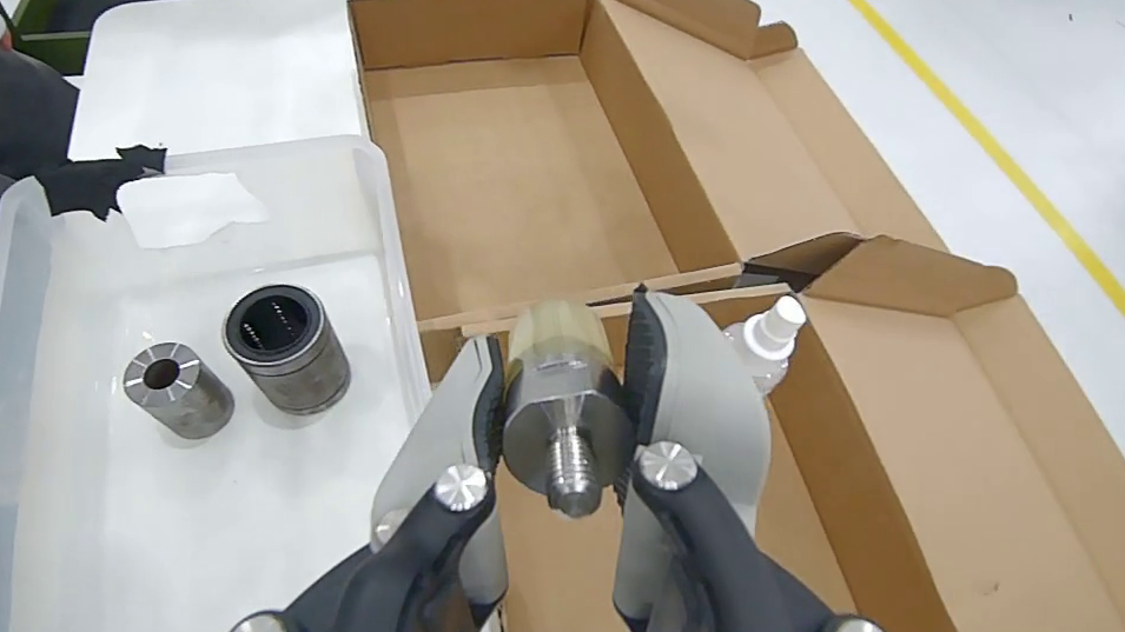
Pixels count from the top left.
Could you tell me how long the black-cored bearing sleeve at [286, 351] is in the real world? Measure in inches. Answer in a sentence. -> Measured along its longest side, the black-cored bearing sleeve at [286, 351] is about 3.2 inches.
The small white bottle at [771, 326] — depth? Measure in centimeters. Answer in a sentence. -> Relative to the camera, the small white bottle at [771, 326] sits at a depth of 26.3 centimeters.
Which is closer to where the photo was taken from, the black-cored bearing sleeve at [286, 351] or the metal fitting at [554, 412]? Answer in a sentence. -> In the comparison between the black-cored bearing sleeve at [286, 351] and the metal fitting at [554, 412], the closer to the camera is the metal fitting.
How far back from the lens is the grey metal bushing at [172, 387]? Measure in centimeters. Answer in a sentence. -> Along the camera's viewing axis, the grey metal bushing at [172, 387] is 29.0 centimeters out.
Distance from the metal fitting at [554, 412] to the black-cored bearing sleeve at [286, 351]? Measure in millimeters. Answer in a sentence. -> Measured in 3D, the distance from the black-cored bearing sleeve at [286, 351] to the metal fitting at [554, 412] is 236 millimeters.
